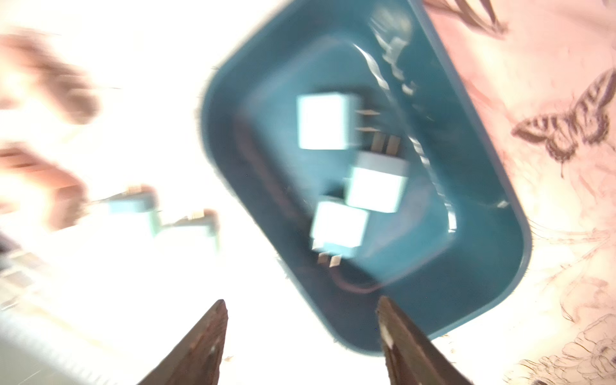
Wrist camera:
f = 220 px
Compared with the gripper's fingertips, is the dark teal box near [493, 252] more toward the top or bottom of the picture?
top

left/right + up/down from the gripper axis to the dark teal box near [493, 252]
15.8cm right, then 3.8cm down

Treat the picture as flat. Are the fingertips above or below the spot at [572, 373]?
above

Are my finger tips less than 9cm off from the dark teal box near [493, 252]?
no

